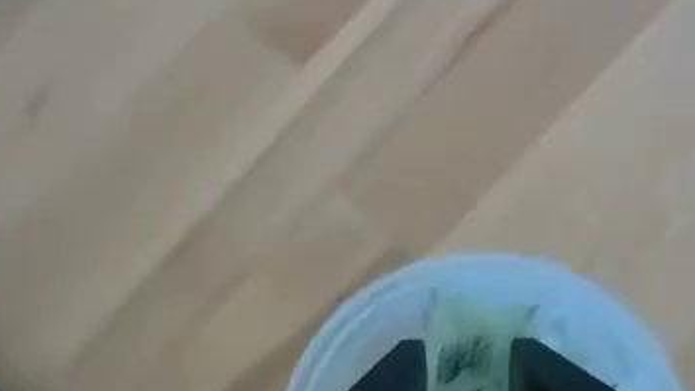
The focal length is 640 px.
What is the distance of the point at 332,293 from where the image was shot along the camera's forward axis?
255 mm

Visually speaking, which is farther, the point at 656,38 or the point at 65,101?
the point at 65,101

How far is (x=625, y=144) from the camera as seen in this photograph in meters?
0.25

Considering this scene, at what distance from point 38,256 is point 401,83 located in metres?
0.17

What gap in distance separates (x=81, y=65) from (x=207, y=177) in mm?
80

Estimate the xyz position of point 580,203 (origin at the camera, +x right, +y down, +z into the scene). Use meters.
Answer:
(0.092, 0.003, 0.247)

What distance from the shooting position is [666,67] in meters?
0.25

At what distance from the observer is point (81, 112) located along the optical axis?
0.29 m

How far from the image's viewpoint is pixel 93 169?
0.931 ft

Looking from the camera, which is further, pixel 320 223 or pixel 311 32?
pixel 311 32

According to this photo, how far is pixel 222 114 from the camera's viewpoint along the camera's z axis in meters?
0.28

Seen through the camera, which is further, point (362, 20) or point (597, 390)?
point (362, 20)

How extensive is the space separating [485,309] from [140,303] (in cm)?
14.9

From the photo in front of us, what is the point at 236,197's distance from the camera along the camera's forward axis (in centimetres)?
27.1

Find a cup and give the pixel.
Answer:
(342, 338)

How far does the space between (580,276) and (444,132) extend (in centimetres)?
7.9

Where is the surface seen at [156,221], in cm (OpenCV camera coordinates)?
(-8.0, 1.1, 27.4)

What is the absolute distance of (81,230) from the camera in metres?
0.28
